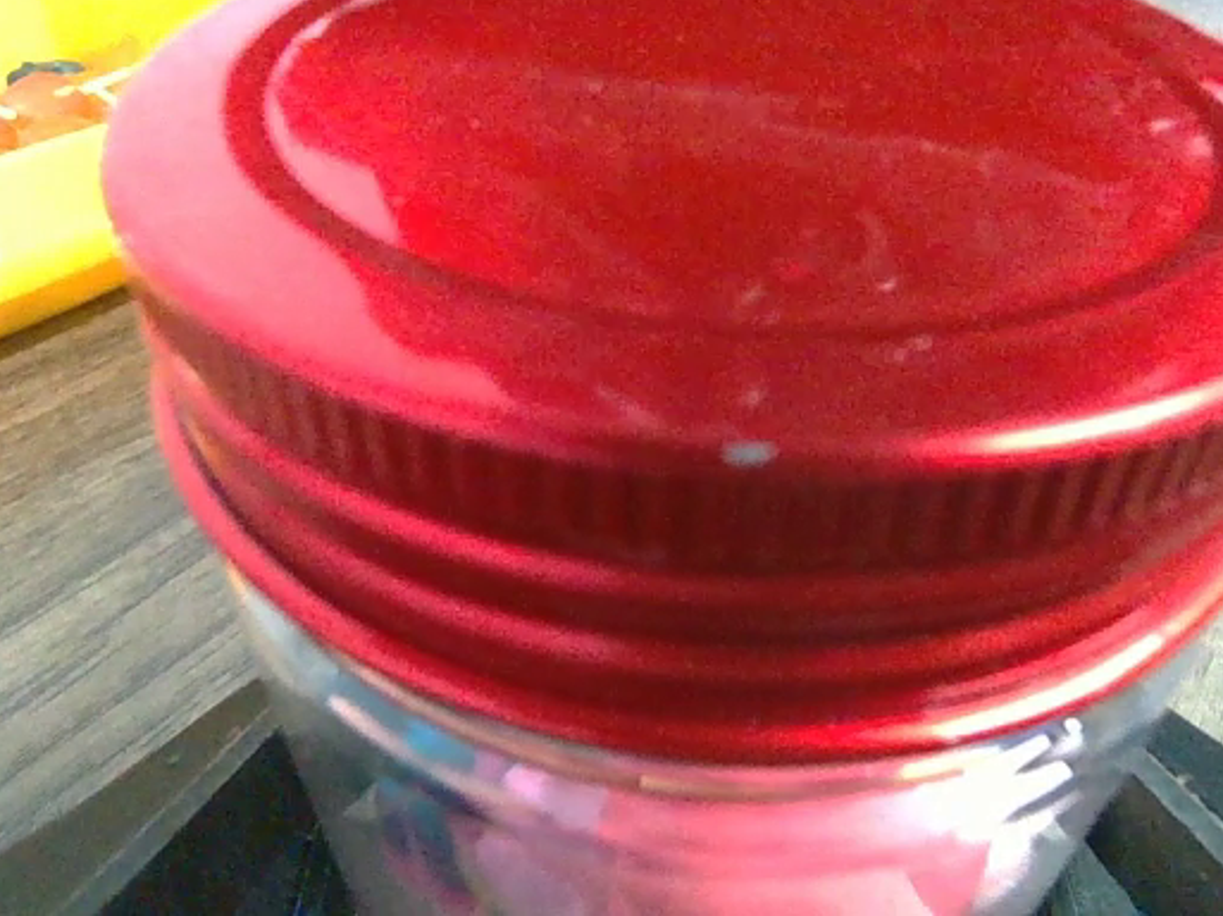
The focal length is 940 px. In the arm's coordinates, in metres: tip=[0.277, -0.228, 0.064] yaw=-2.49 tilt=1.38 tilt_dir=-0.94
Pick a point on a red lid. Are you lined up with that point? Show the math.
Red lid: at (721, 332)
Where the gripper would land if it went straight down: (680, 692)
Offset right in the picture ≈ -0.005 m (measured in the arm's xy plane; from this camera angle, the point appears right of the landing spot)
Offset up in the picture ≈ -0.019 m (measured in the arm's xy plane; from this camera angle, the point appears above the landing spot)
Picture right, in the arm's axes = (cos(yaw), sin(yaw)) = (cos(-2.49), sin(-2.49)) = (-0.795, -0.606)
Picture up, in the arm's axes = (-sin(yaw), cos(yaw)) = (0.606, -0.795)
Move = offset right · picture right + offset up · picture up = -0.005 · (-0.795, -0.606) + (-0.019) · (0.606, -0.795) = (-0.008, 0.018) m
New position = tip + move = (0.277, -0.228) + (-0.008, 0.018) = (0.269, -0.210) m
Distance to move = √((-0.008)² + 0.018²) = 0.01970 m
Lined up (within 0.02 m)? 0.01970 < 0.02, so yes
